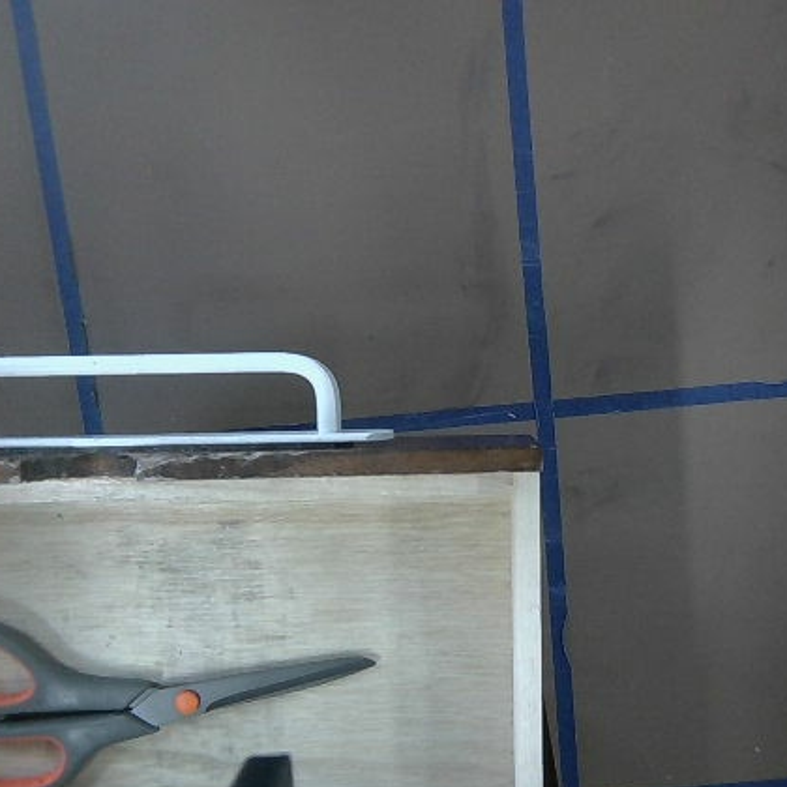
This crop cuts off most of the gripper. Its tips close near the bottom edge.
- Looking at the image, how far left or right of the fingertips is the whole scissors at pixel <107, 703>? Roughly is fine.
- Left: 7 inches.
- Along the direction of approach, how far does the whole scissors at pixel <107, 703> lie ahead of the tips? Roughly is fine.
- 8 inches.
